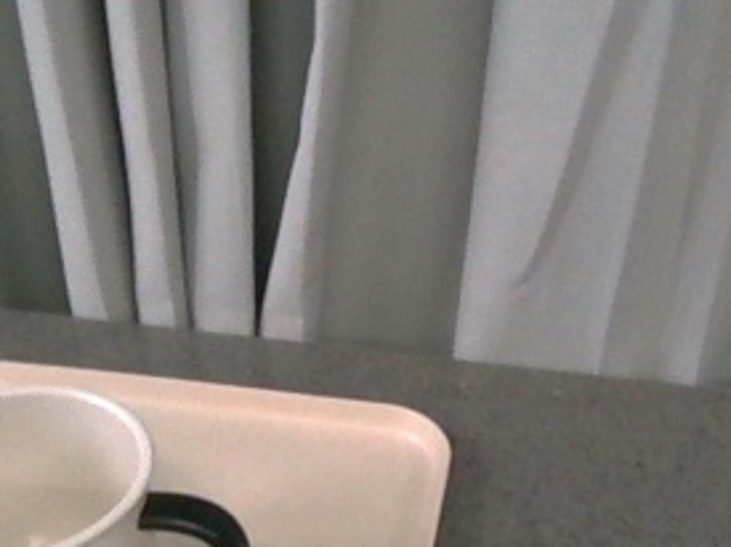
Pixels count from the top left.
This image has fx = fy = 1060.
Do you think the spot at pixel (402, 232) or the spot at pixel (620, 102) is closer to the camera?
The spot at pixel (620, 102), by the look of it.
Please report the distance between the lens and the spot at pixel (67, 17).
20.1 inches or so.
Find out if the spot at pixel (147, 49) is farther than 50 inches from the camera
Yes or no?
No.
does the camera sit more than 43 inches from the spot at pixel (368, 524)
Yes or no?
No.
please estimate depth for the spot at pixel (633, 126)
The camera is 18.4 inches from the spot at pixel (633, 126).
